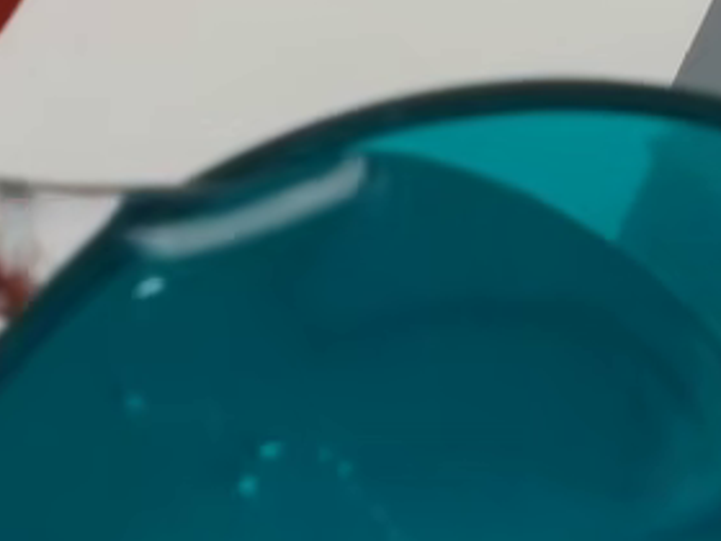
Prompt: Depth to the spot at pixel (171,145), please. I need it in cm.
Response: 25.0 cm from the camera.

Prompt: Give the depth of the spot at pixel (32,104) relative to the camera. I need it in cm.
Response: Depth: 23.3 cm.

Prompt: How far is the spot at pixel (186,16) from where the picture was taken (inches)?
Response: Its depth is about 9.4 in.

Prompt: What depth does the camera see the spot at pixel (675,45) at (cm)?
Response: It's about 31.1 cm away.

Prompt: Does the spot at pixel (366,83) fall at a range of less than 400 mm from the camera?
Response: yes

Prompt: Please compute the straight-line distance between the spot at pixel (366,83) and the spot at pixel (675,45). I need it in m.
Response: Somewhere around 0.079 m.

